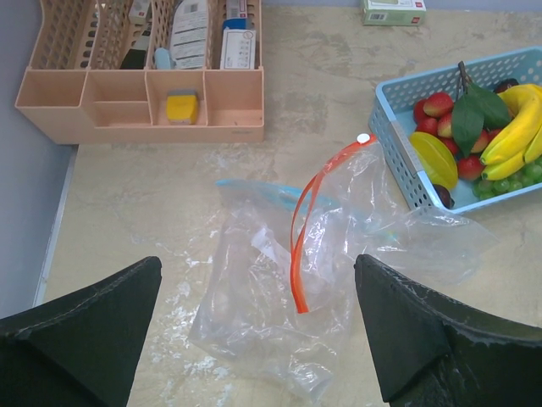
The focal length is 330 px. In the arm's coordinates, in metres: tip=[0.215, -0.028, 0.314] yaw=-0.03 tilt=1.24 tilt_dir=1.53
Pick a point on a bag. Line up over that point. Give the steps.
Bag: at (273, 317)
Where the gripper would land: (260, 315)
Offset right in the picture ≈ 0.016 m
Offset up in the picture ≈ -0.002 m
Picture right, in the arm's axes = (cos(yaw), sin(yaw)) = (cos(-0.03), sin(-0.03)) = (1.000, -0.030)
Picture up, in the arm's axes = (-sin(yaw), cos(yaw)) = (0.030, 1.000)
Move = offset right × picture right + offset up × picture up = 0.016 × (1.000, -0.030) + (-0.002) × (0.030, 1.000) = (0.016, -0.002) m
Goal = tip + move = (0.215, -0.028) + (0.016, -0.002) = (0.231, -0.030) m
Length of the move = √(0.016² + (-0.002)²) = 0.016 m
Lined up already (within 0.02 m)? 0.016 < 0.02, so yes
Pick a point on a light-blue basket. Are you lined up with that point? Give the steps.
Light-blue basket: at (392, 123)
Where the gripper would land: (260, 315)
Offset right in the picture ≈ 0.172 m
Offset up in the picture ≈ 0.238 m
Picture right, in the arm's axes = (cos(yaw), sin(yaw)) = (cos(-0.03), sin(-0.03)) = (1.000, -0.030)
Picture up, in the arm's axes = (-sin(yaw), cos(yaw)) = (0.030, 1.000)
Move = offset right × picture right + offset up × picture up = 0.172 × (1.000, -0.030) + 0.238 × (0.030, 1.000) = (0.179, 0.233) m
Goal = tip + move = (0.215, -0.028) + (0.179, 0.233) = (0.394, 0.205) m
Length of the move = √(0.179² + 0.233²) = 0.294 m
Lined up (within 0.02 m)? 0.294 ≥ 0.02, so no
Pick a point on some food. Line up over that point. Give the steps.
Food: at (439, 103)
Where the gripper would land: (260, 315)
Offset right in the picture ≈ 0.254 m
Offset up in the picture ≈ 0.286 m
Picture right, in the arm's axes = (cos(yaw), sin(yaw)) = (cos(-0.03), sin(-0.03)) = (1.000, -0.030)
Picture up, in the arm's axes = (-sin(yaw), cos(yaw)) = (0.030, 1.000)
Move = offset right × picture right + offset up × picture up = 0.254 × (1.000, -0.030) + 0.286 × (0.030, 1.000) = (0.263, 0.278) m
Goal = tip + move = (0.215, -0.028) + (0.263, 0.278) = (0.478, 0.250) m
Length of the move = √(0.263² + 0.278²) = 0.383 m
Lined up already (within 0.02 m)? 0.383 ≥ 0.02, so no
